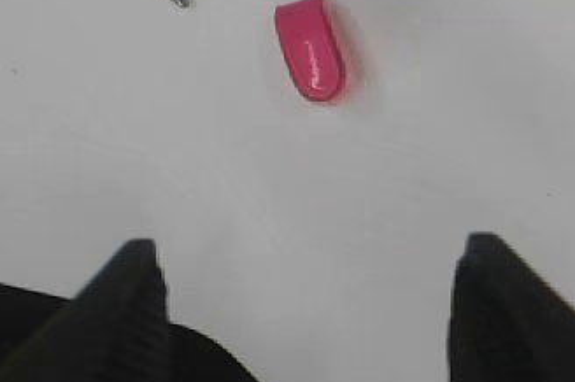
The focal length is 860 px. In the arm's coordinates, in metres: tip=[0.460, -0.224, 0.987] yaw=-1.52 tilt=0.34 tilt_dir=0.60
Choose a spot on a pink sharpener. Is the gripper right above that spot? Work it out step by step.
Pink sharpener: pixel (312, 48)
Spot straight below the gripper: (394, 77)
Error right in the image ≈ -0.025 m
Error up in the image ≈ 0.014 m
Image right, in the arm's axes = (cos(yaw), sin(yaw)) = (cos(-1.52), sin(-1.52)) = (0.051, -0.999)
Image up, in the arm's axes = (-sin(yaw), cos(yaw)) = (0.999, 0.051)
Move = error right × image right + error up × image up = -0.025 × (0.051, -0.999) + 0.014 × (0.999, 0.051) = (0.013, 0.026) m
Goal = tip + move = (0.460, -0.224) + (0.013, 0.026) = (0.473, -0.198) m
Length of the move = √(0.013² + 0.026²) = 0.029 m
Lined up (within 0.02 m)? 0.029 ≥ 0.02, so no
